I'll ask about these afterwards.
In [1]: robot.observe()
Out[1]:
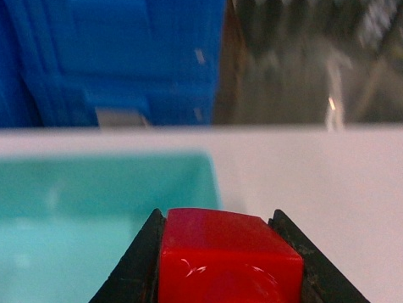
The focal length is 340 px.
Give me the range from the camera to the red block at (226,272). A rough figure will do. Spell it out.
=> Seven centimetres.
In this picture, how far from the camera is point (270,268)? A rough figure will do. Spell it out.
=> Seven centimetres.
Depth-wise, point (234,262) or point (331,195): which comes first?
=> Point (234,262).
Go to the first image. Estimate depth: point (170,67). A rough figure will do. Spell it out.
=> Fifty-two centimetres.
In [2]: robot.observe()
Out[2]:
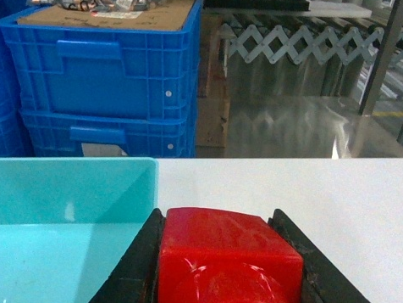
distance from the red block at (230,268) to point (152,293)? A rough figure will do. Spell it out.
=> Two centimetres.
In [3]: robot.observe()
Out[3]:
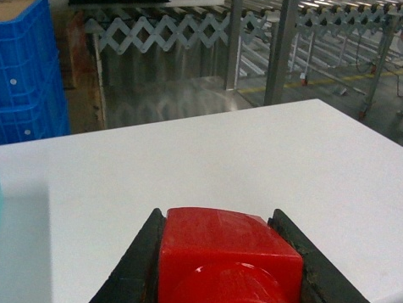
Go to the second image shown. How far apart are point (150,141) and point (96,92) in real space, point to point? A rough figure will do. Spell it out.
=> Thirteen centimetres.
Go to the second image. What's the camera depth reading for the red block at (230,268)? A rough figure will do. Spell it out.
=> Seven centimetres.
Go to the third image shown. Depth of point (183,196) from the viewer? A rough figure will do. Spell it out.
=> Fifty-two centimetres.
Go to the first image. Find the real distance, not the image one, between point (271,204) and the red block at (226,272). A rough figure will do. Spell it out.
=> Thirty-eight centimetres.
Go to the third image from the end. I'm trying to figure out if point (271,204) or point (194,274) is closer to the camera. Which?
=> Point (194,274).
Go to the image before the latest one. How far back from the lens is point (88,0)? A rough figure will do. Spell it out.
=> Seventy-one centimetres.
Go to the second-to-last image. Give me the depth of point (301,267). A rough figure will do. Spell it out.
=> Eight centimetres.
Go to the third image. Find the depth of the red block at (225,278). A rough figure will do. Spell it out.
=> Seven centimetres.
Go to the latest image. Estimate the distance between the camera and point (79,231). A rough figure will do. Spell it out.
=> Forty-four centimetres.
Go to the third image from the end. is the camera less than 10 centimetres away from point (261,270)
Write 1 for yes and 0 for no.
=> 1
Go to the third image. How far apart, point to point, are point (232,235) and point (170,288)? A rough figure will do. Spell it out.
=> Two centimetres.
